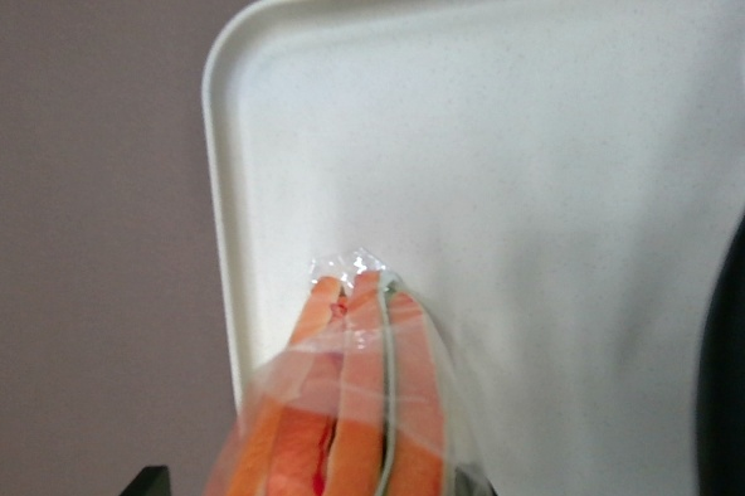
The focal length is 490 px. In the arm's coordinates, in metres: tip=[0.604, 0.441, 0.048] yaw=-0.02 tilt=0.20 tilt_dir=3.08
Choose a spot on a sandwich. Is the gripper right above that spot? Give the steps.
Sandwich: at (340, 465)
Where the gripper would land: (317, 469)
Offset right in the picture ≈ 0.016 m
Offset up in the picture ≈ 0.018 m
Picture right, in the arm's axes = (cos(yaw), sin(yaw)) = (cos(-0.02), sin(-0.02)) = (1.000, -0.020)
Picture up, in the arm's axes = (-sin(yaw), cos(yaw)) = (0.020, 1.000)
Move = offset right × picture right + offset up × picture up = 0.016 × (1.000, -0.020) + 0.018 × (0.020, 1.000) = (0.016, 0.018) m
Target = tip + move = (0.604, 0.441) + (0.016, 0.018) = (0.620, 0.459) m
Length of the move = √(0.016² + 0.018²) = 0.024 m
Lined up (within 0.02 m)? 0.024 ≥ 0.02, so no
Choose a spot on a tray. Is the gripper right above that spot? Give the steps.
Tray: at (543, 200)
Where the gripper would land: (317, 469)
Offset right in the picture ≈ 0.075 m
Offset up in the picture ≈ 0.087 m
Picture right, in the arm's axes = (cos(yaw), sin(yaw)) = (cos(-0.02), sin(-0.02)) = (1.000, -0.020)
Picture up, in the arm's axes = (-sin(yaw), cos(yaw)) = (0.020, 1.000)
Move = offset right × picture right + offset up × picture up = 0.075 × (1.000, -0.020) + 0.087 × (0.020, 1.000) = (0.077, 0.085) m
Target = tip + move = (0.604, 0.441) + (0.077, 0.085) = (0.681, 0.526) m
Length of the move = √(0.077² + 0.085²) = 0.115 m
Lined up (within 0.02 m)? 0.115 ≥ 0.02, so no
